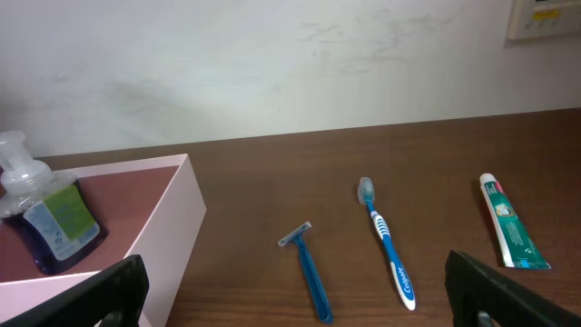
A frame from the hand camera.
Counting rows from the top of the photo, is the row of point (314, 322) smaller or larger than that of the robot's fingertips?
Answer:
larger
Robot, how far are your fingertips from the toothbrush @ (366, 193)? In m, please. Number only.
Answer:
0.307
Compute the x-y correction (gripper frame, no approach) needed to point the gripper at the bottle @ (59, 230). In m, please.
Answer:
left by 0.268, down by 0.142
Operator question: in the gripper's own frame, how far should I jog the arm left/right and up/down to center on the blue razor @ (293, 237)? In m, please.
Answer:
right by 0.005, down by 0.152
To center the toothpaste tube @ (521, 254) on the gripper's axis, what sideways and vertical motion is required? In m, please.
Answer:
right by 0.220, down by 0.122
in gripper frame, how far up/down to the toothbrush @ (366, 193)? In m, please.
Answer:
down by 0.126
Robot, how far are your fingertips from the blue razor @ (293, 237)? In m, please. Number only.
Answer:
0.257
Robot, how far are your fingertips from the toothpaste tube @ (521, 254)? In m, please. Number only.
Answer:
0.290
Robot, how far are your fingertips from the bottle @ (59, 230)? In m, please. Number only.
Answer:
0.366
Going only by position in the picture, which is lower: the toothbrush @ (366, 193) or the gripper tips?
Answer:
the gripper tips
